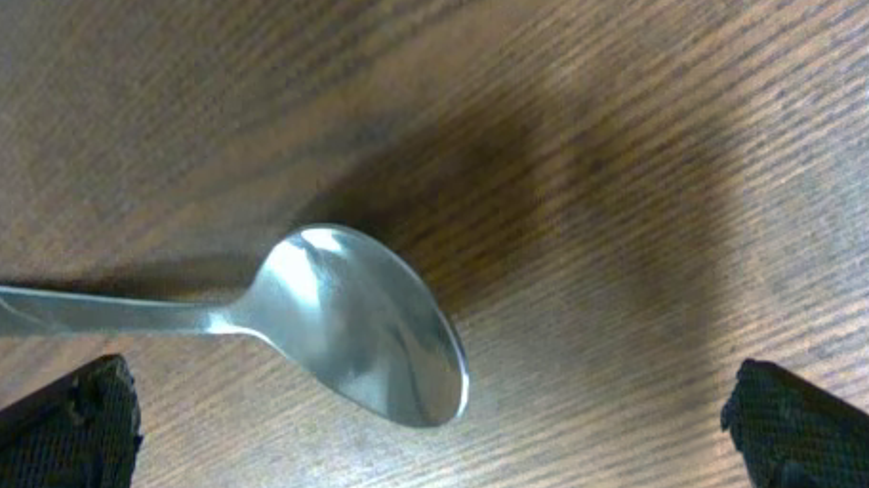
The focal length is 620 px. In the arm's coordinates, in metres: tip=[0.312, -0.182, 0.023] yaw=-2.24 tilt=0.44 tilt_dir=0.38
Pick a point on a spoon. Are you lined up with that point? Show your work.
Spoon: at (338, 305)
Going straight down, the gripper lands at: (493, 304)
Error right in the picture ≈ -0.033 m
Error up in the picture ≈ -0.004 m
Picture right, in the arm's axes = (cos(yaw), sin(yaw)) = (cos(-2.24), sin(-2.24)) = (-0.620, -0.784)
Picture up, in the arm's axes = (-sin(yaw), cos(yaw)) = (0.784, -0.620)
Move = error right × picture right + error up × picture up = -0.033 × (-0.620, -0.784) + (-0.004) × (0.784, -0.620) = (0.017, 0.028) m
Target = tip + move = (0.312, -0.182) + (0.017, 0.028) = (0.329, -0.154) m
Distance to move = √(0.017² + 0.028²) = 0.033 m
Lined up (within 0.02 m)? 0.033 ≥ 0.02, so no
